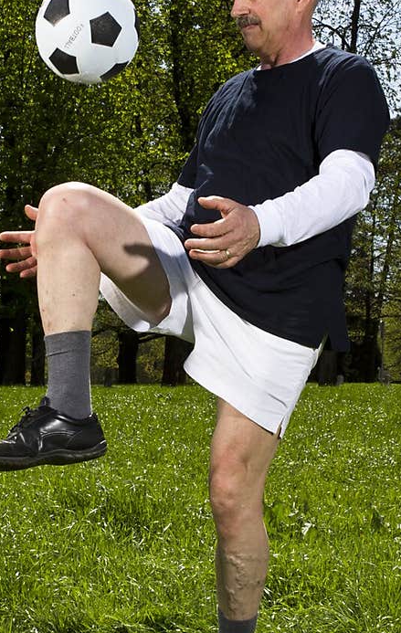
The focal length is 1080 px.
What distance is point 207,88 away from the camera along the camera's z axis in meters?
29.0

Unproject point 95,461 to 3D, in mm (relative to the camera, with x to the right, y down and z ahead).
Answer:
(-886, 1223, 9092)

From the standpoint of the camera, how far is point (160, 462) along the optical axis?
9118 mm

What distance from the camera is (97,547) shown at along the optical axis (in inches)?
243

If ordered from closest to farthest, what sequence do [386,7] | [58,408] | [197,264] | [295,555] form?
[58,408] < [197,264] < [295,555] < [386,7]

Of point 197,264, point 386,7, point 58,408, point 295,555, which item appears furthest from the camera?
point 386,7

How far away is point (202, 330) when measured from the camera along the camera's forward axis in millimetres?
3912

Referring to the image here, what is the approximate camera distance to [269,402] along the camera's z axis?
148 inches

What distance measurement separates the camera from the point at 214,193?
384cm

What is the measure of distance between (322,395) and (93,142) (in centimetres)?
1058

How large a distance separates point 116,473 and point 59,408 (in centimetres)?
497

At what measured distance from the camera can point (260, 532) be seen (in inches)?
154

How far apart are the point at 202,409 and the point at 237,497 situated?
10428mm

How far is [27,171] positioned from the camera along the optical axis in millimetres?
25651

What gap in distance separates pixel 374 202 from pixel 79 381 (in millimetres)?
32827

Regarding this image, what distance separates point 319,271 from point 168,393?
47.4 ft

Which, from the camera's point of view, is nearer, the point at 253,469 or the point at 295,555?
the point at 253,469

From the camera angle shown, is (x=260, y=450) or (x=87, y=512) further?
(x=87, y=512)

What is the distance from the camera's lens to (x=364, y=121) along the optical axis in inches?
141

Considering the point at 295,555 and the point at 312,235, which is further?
the point at 295,555

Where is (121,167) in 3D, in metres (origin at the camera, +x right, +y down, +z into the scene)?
(-2.05, -3.83, 27.70)

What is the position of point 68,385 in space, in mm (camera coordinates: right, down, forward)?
(-408, 215, 3338)

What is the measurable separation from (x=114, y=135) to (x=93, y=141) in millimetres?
1189
